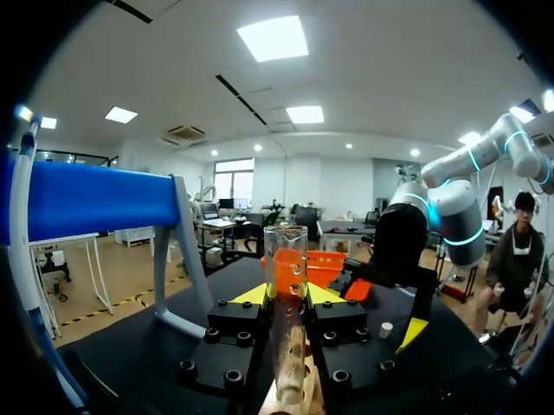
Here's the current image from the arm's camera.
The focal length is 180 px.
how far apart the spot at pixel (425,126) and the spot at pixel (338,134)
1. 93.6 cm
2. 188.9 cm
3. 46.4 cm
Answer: 2
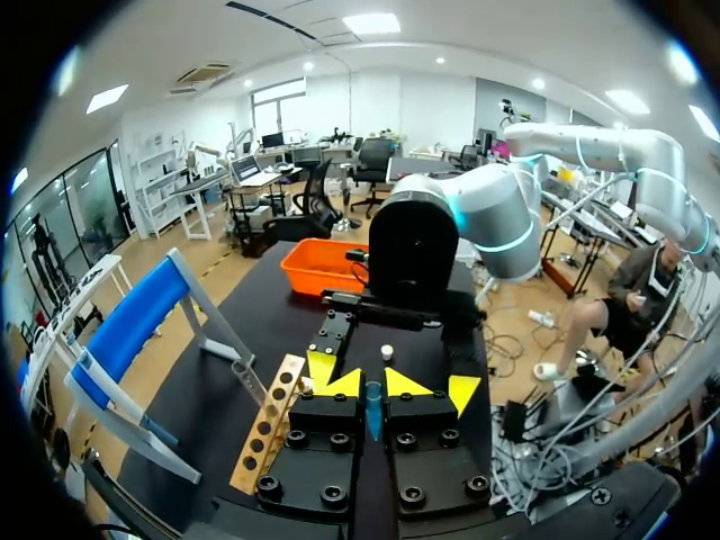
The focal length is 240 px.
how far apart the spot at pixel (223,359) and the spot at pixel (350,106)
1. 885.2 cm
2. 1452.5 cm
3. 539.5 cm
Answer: 3
